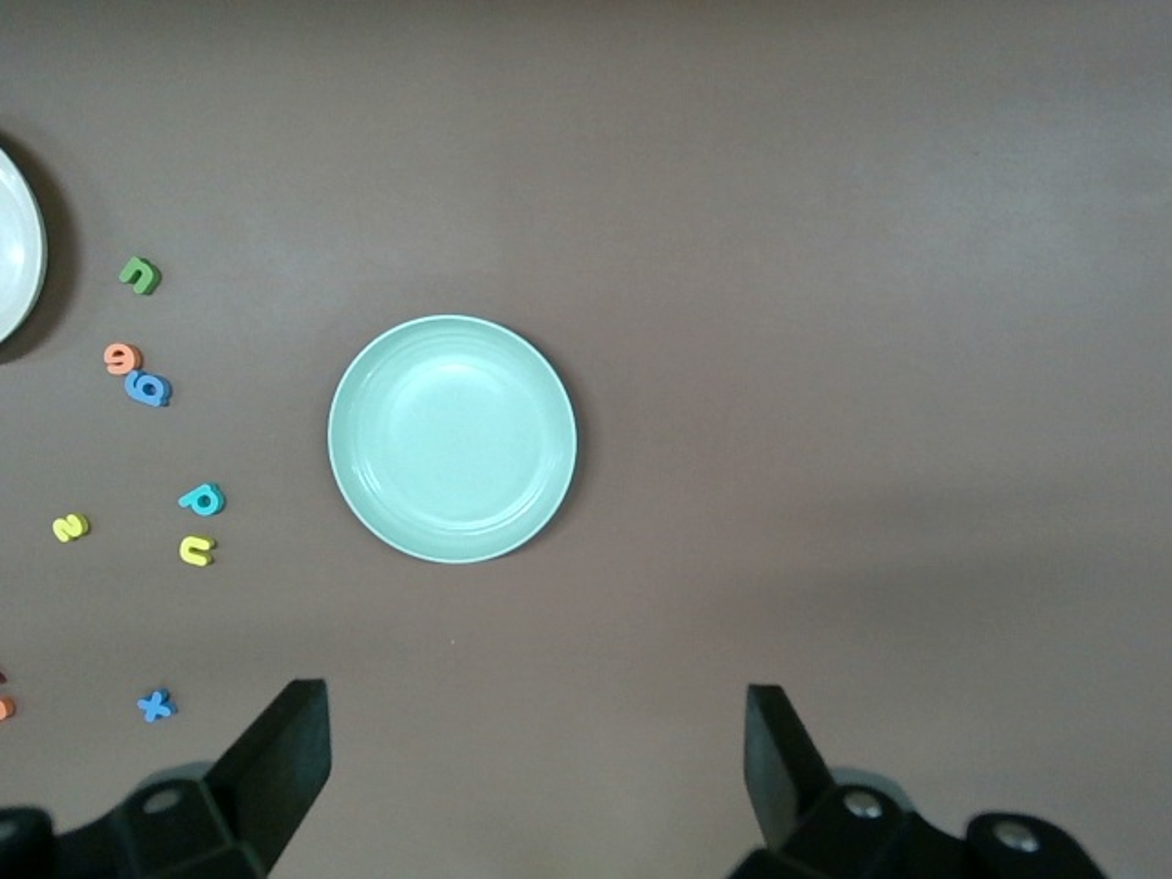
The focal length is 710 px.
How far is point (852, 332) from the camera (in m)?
0.57
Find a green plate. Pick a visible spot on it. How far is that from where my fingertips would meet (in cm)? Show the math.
Where the fingertips would meet: at (544, 700), depth ~ 16.4 cm
Green plate: at (455, 438), depth ~ 58.2 cm
Forward = object depth - fingertip depth = 58.2 - 16.4 = 41.8 cm
Right of the fingertips ~ -10.0 cm
Down from the fingertips ~ -6.3 cm
Total distance = sqrt(forward**2 + right**2 + down**2) = sqrt(41.8**2 + (-10.0)**2 + (-6.3)**2) = 43.4 cm
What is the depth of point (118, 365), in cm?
57.9
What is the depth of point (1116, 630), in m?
0.59
